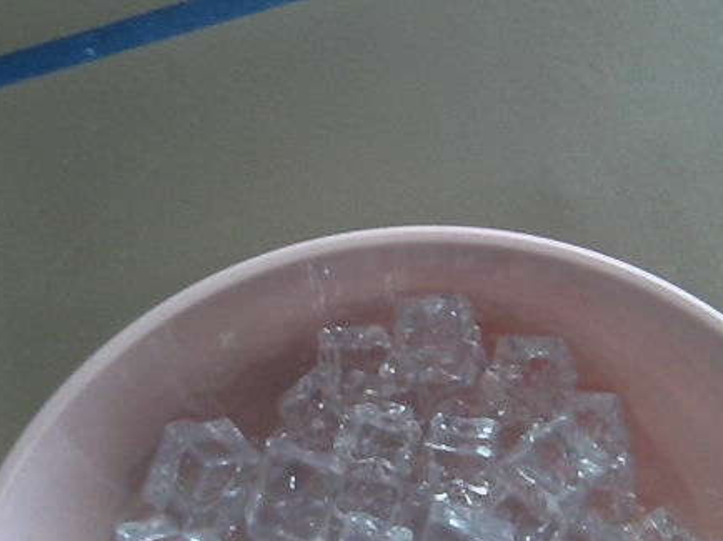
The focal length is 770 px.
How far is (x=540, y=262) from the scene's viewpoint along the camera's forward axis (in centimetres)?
18.9

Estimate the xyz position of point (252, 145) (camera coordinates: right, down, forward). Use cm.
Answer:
(-3.6, -4.2, 25.9)

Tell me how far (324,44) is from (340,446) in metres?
0.133

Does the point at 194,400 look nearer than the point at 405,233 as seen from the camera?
No

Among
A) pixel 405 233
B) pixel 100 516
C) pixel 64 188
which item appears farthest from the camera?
pixel 64 188

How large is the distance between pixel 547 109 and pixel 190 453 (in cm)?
15.8

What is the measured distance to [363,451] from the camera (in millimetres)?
213

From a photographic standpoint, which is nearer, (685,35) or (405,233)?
(405,233)

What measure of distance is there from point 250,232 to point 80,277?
2.34 inches

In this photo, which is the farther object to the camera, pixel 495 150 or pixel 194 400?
pixel 495 150

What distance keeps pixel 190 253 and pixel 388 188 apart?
70 millimetres

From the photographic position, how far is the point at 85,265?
0.845 feet

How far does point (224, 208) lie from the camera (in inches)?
10.16

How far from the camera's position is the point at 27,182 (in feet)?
0.849

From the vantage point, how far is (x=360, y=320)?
211 mm

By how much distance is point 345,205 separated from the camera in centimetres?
25.8

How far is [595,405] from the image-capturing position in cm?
21.5

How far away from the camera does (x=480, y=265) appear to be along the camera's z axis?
7.56 inches

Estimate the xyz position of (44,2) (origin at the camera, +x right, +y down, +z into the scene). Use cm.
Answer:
(-10.7, -9.0, 26.1)

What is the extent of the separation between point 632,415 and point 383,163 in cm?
11.1

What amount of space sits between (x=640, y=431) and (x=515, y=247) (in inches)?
2.94

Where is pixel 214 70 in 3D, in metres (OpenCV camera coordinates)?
(-0.049, -0.067, 0.260)

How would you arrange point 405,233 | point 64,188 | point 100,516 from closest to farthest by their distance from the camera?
1. point 405,233
2. point 100,516
3. point 64,188
